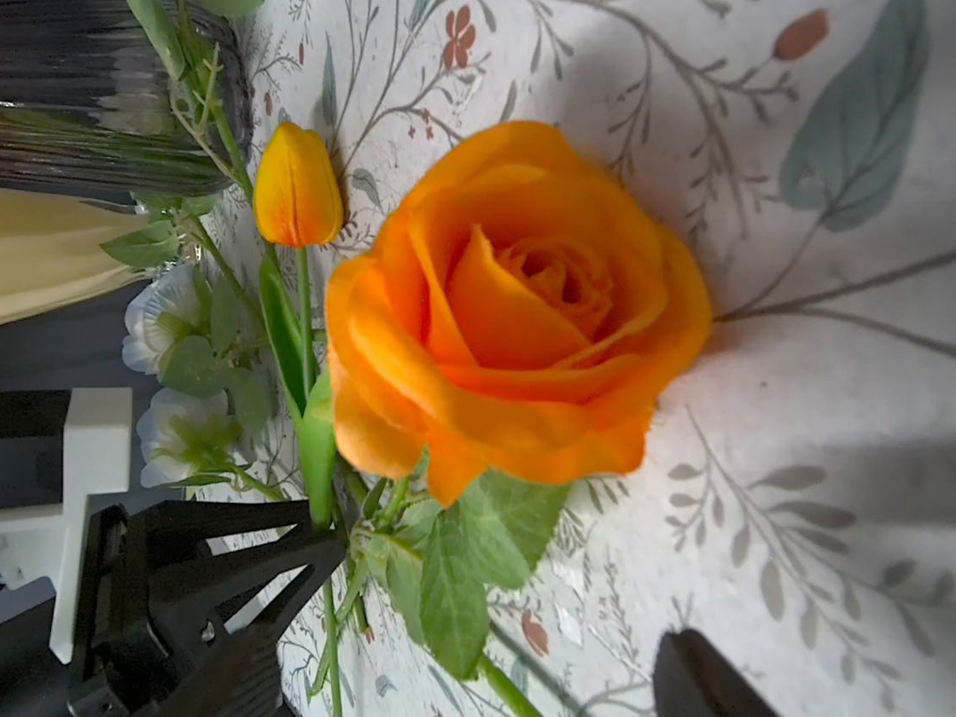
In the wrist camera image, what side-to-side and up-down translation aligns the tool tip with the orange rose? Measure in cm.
0.7cm right and 4.7cm up, roughly.
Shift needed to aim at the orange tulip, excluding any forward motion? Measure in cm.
6.9cm left and 3.1cm up, roughly.
